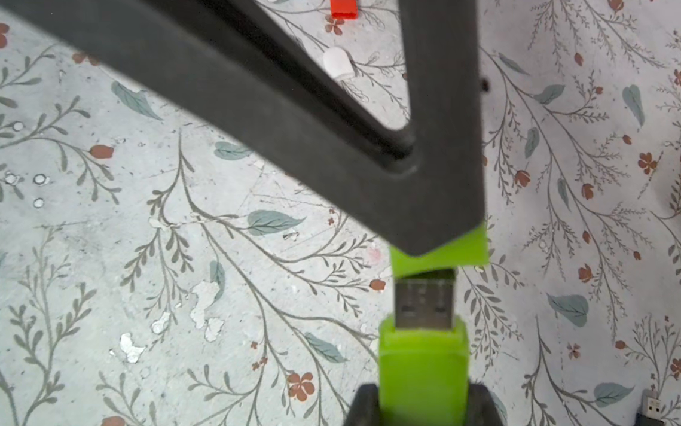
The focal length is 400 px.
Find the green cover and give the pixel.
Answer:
[443, 251]

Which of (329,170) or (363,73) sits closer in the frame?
(329,170)

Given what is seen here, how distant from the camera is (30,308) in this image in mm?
243

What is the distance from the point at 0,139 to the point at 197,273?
4.68 inches

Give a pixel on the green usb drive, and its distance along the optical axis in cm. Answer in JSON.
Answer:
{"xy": [422, 389], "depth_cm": 8.5}

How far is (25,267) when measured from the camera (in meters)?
0.24

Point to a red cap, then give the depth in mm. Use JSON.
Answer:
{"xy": [343, 4], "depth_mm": 259}

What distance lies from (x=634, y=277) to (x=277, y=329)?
24.8cm

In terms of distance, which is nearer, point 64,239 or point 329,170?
point 329,170

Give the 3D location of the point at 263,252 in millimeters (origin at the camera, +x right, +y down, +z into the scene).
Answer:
(-42, 20, 251)

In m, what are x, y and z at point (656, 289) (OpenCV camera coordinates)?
(0.233, 0.054, 0.260)

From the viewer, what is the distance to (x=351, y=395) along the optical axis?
24.5 centimetres

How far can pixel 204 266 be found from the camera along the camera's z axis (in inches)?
9.78

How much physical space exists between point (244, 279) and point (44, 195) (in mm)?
110

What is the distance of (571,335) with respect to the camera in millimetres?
254

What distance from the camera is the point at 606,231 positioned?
262mm

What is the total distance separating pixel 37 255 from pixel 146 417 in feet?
0.32

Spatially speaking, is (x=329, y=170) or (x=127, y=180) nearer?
(x=329, y=170)

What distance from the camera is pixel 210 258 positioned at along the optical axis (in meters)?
0.25

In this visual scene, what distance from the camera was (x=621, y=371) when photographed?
0.831ft
